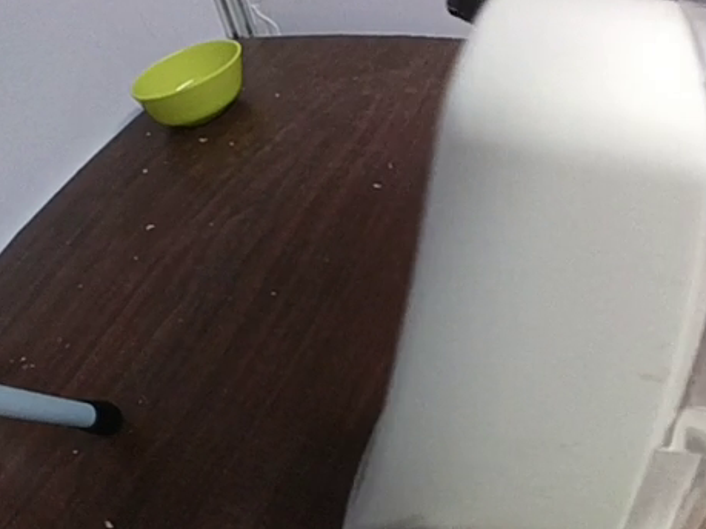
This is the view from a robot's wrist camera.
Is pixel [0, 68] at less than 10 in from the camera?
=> no
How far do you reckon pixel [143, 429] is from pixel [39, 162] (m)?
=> The Euclidean distance from pixel [143, 429] to pixel [39, 162] measures 0.344 m.
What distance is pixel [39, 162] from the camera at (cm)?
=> Seen from the camera, pixel [39, 162] lies at a depth of 45.0 cm.
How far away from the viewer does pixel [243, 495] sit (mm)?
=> From where the picture was taken, pixel [243, 495] is about 219 mm away.
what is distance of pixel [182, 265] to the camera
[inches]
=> Looking through the camera, pixel [182, 265] is about 13.2 in away.
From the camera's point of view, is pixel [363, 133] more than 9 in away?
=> yes
